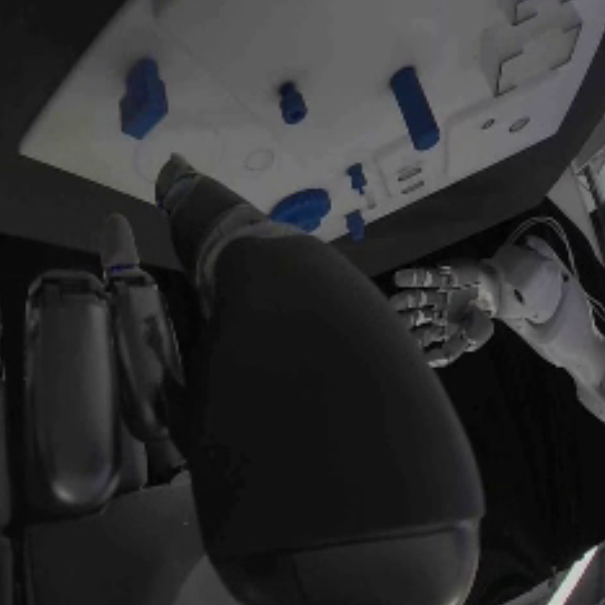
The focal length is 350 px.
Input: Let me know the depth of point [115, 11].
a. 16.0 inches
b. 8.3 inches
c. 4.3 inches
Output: c
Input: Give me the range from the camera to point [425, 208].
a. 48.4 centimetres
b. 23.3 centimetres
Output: a
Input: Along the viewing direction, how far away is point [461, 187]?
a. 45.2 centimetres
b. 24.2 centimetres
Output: a
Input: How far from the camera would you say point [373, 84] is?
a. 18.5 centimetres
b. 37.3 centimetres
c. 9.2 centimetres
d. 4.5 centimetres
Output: a
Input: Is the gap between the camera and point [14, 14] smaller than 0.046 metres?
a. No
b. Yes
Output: a
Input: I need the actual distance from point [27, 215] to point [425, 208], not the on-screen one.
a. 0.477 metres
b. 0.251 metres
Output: a
